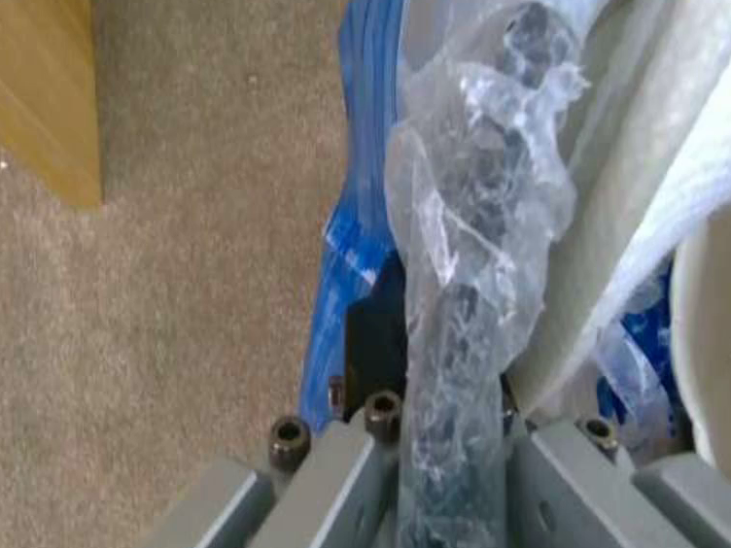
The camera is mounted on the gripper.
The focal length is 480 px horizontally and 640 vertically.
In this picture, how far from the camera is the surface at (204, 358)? 41.4 centimeters
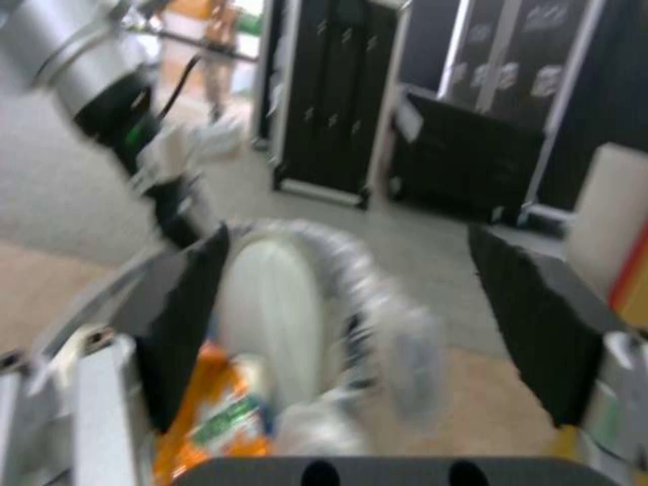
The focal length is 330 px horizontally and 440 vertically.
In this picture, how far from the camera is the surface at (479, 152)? 188.0 centimeters
